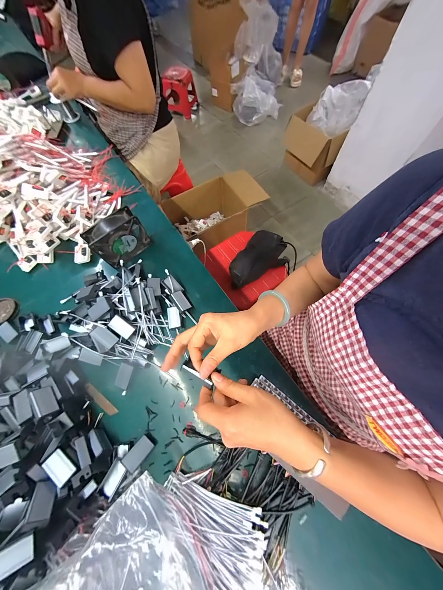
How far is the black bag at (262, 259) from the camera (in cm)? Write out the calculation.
Endpoints: (228, 268), (289, 267)
Real span ≈ 22.7 cm
Span in pixels = √((289 - 228)² + (268 - 267)²) = 61 px
Focal length ≈ 200 px
Distance = focal length × real span / span in pixels = 200 × 22.7 / 61 = 74.4 cm
